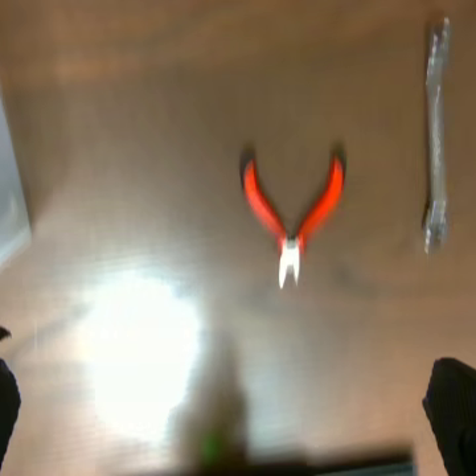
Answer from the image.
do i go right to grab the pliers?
Yes.
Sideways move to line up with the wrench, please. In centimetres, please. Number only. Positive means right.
16.4
